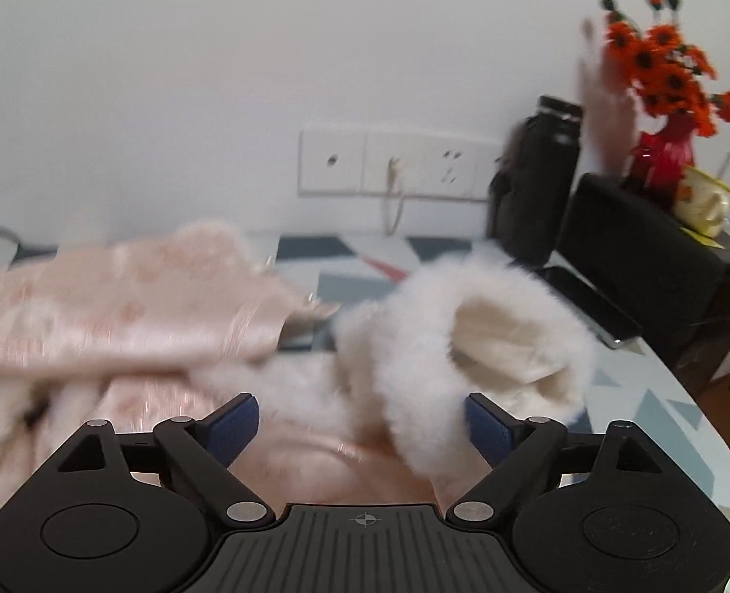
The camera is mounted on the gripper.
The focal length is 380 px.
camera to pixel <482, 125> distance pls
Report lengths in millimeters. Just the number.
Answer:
488
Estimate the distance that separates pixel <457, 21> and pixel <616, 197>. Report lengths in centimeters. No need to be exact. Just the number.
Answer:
33
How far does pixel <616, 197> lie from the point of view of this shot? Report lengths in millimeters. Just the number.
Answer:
457
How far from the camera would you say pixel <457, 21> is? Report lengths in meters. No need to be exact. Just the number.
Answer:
0.40
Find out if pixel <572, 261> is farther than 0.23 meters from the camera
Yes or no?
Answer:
Yes
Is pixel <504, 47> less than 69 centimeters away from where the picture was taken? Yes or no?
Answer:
Yes
